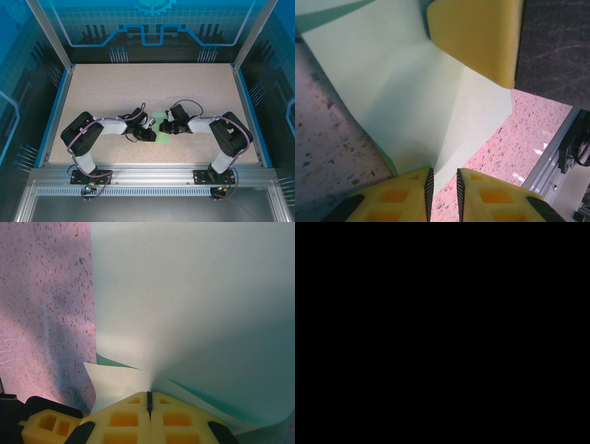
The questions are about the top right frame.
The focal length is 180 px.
From where this photo was taken, how far away is point x=534, y=132? No need to be exact.
186mm

Say which is nearer to the lens: the creased sheet @ x=419, y=106 or point x=568, y=147.
the creased sheet @ x=419, y=106

Is point x=403, y=191 more in the foreground than point x=546, y=184?
yep

how far between point x=492, y=163 and the creased sheet @ x=419, y=106
No need to be exact.
88mm

Could you estimate how far point x=394, y=170 is from the camera? No need to be exact.
80mm

Relative to the camera, is point x=349, y=23 farther off than point x=492, y=163?
nope

Between point x=534, y=132 and point x=403, y=191, how far is it? No need to be exact.
161mm

